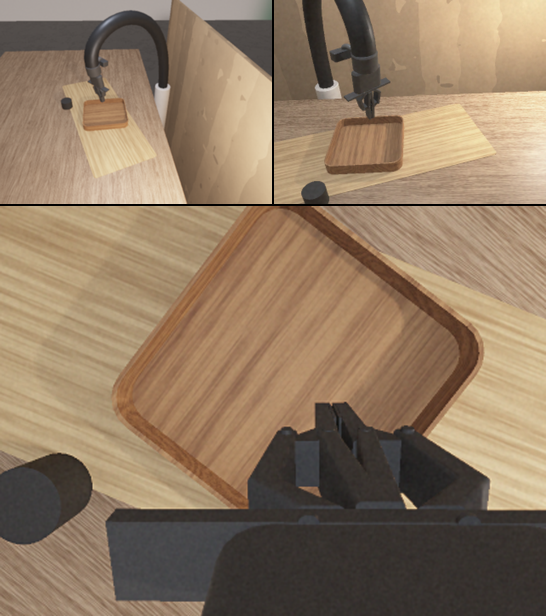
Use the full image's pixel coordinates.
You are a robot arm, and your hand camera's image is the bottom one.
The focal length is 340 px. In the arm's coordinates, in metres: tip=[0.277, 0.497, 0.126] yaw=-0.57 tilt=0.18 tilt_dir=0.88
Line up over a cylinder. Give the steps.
Cylinder: at (37, 498)
Spot straight below the gripper: (311, 399)
Gap right in the picture ≈ -0.201 m
Gap up in the picture ≈ -0.064 m
Picture right, in the arm's axes = (cos(yaw), sin(yaw)) = (cos(-0.57), sin(-0.57)) = (0.842, -0.540)
Picture up, in the arm's axes = (-sin(yaw), cos(yaw)) = (0.540, 0.842)
Move = gap right × picture right + gap up × picture up = -0.201 × (0.842, -0.540) + (-0.064) × (0.540, 0.842) = (-0.204, 0.055) m
Target = tip + move = (0.277, 0.497) + (-0.204, 0.055) = (0.073, 0.552) m
Distance to move = √((-0.204)² + 0.055²) = 0.211 m
Already lined up (within 0.02 m)? 0.211 ≥ 0.02, so no
